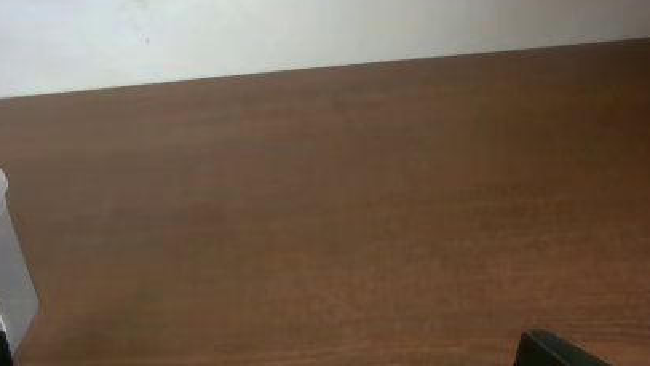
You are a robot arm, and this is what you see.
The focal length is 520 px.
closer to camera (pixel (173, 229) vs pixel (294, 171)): Pixel (173, 229)
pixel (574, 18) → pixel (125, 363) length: 62.0 centimetres
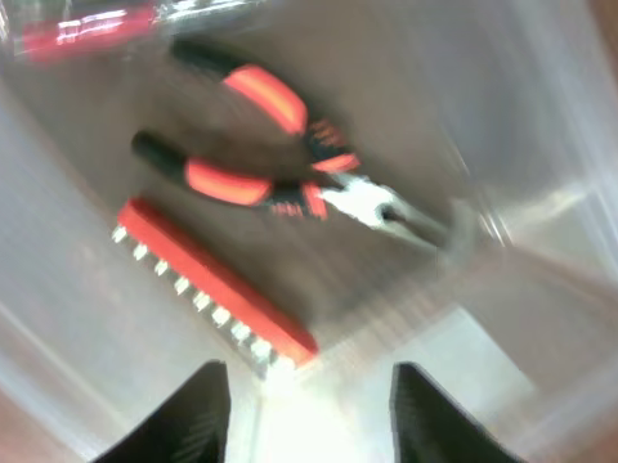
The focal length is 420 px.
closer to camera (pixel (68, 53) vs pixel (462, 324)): Pixel (68, 53)
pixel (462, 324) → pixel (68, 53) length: 24.9 centimetres
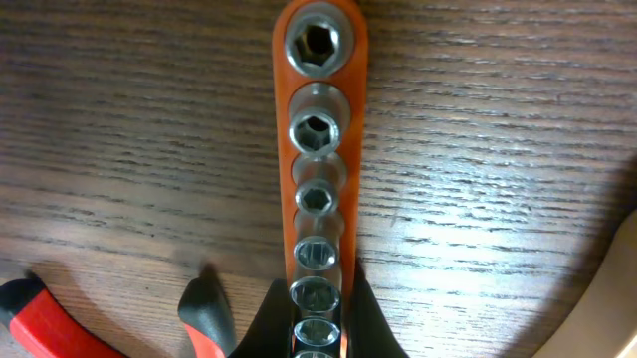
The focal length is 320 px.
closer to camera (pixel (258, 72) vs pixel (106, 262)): Pixel (258, 72)
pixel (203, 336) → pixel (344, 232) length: 5.9 centimetres
